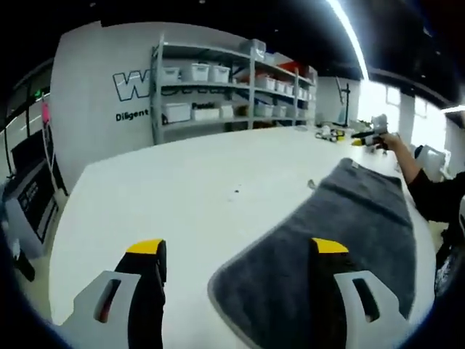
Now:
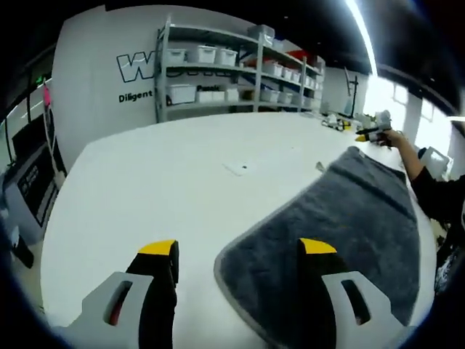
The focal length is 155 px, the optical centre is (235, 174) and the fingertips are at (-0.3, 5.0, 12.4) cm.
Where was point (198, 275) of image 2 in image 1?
[194, 295]
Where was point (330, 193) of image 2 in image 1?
[319, 211]
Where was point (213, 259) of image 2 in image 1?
[207, 281]
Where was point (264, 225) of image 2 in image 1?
[252, 248]
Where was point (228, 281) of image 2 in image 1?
[221, 300]
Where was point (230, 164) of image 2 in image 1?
[224, 188]
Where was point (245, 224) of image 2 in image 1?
[235, 248]
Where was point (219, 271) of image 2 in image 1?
[213, 292]
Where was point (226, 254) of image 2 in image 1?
[217, 277]
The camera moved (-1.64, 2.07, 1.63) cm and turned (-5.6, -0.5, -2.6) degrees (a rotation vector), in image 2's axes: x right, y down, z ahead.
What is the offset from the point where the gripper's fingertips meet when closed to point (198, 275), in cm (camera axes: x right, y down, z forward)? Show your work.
Same point in image 1: (194, 295)
Lens distortion: too large to triangulate
Depth ≈ 13.8 cm
Right of the camera ≈ -3.9 cm
Down from the camera ≈ 10.9 cm
Offset = (right, down, depth) - fingertips = (-3.9, 10.9, 13.8) - (-0.3, 5.0, 12.4) = (-3.6, 5.9, 1.4) cm
If I closed now, would that point be between the fingertips? no
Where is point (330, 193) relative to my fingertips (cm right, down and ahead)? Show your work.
Same point in image 1: (319, 211)
Lens distortion: too large to triangulate
Depth ≈ 27.2 cm
Right of the camera ≈ 19.5 cm
Down from the camera ≈ 3.9 cm
Offset = (right, down, depth) - fingertips = (19.5, 3.9, 27.2) - (-0.3, 5.0, 12.4) = (19.8, -1.1, 14.8) cm
If I closed now, would that point be between the fingertips? no
